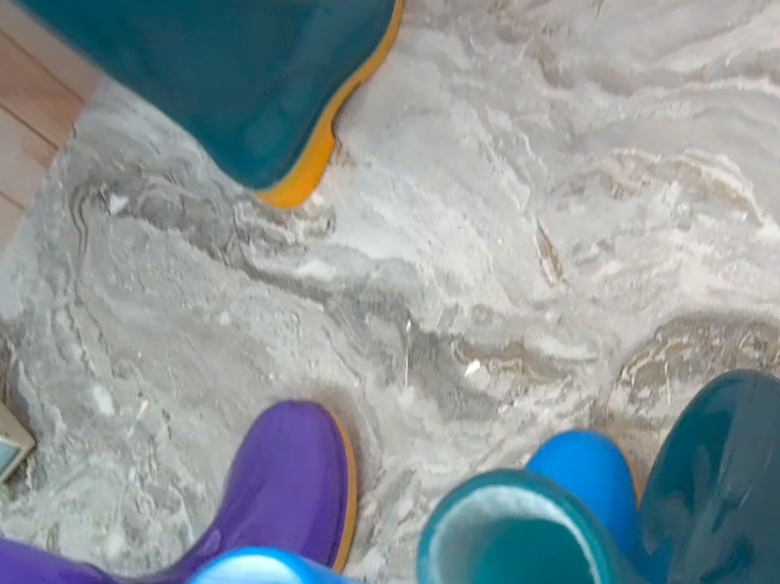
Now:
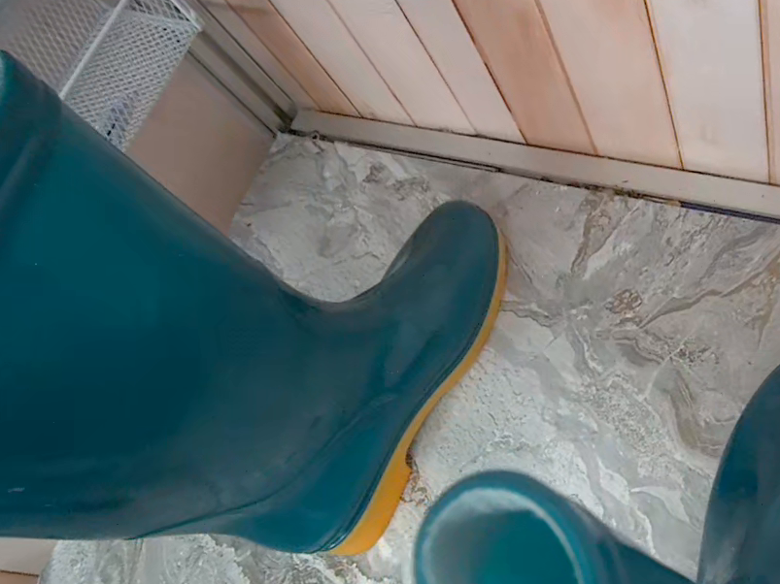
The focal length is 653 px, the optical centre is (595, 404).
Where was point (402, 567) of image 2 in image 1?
[334, 208]
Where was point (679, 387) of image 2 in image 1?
[543, 51]
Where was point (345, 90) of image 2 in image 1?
out of view
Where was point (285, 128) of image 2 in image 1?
out of view
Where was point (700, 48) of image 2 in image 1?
out of view
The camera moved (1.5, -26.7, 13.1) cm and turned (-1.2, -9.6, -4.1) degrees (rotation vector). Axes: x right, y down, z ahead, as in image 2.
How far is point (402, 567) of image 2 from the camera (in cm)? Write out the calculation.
In image 1: (334, 208)
Lens distortion: small, but non-square pixels can throw off triangulation
Depth ≈ 41.8 cm
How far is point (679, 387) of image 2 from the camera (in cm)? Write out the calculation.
In image 1: (543, 51)
Lens distortion: small, but non-square pixels can throw off triangulation
Depth ≈ 39.1 cm
